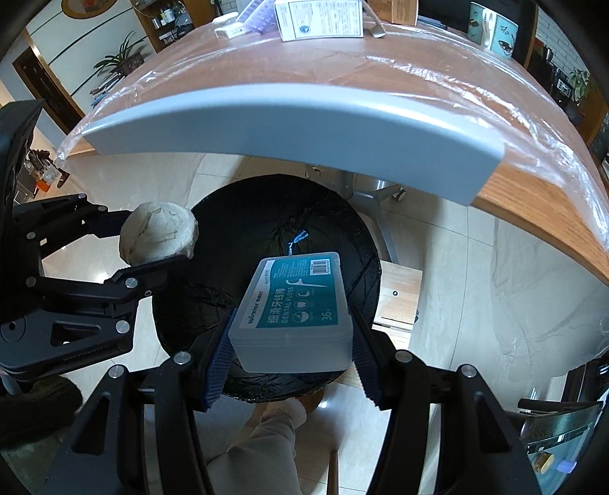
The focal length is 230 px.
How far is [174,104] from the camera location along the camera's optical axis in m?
0.090

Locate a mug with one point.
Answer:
[495,28]

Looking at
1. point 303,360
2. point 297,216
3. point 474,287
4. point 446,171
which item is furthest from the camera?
point 474,287

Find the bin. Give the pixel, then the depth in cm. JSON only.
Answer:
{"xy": [274, 213], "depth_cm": 29.1}

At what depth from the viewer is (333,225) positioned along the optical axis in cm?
25.4

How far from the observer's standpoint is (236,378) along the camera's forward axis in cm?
21.1

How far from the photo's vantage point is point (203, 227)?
0.890 feet

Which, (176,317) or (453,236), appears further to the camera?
(453,236)

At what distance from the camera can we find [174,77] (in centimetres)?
15.7

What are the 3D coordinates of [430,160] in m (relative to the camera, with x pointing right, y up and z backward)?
(0.052, 0.037, -0.073)

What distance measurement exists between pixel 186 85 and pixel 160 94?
1.28 inches

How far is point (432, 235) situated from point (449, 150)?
0.980 meters

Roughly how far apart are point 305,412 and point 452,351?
1.969 ft

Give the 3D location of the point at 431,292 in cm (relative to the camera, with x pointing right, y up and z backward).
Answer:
(54.1, -14.0, -80.0)

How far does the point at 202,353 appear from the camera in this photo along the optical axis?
79 mm

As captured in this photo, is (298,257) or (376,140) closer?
(376,140)

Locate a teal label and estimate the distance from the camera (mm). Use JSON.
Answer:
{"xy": [293, 308], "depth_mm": 106}

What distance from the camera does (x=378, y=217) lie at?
81.5cm

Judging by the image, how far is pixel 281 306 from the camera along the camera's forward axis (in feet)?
0.356

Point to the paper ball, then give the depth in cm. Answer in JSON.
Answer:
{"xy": [158, 232], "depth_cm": 13.1}

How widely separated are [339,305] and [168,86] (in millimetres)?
227
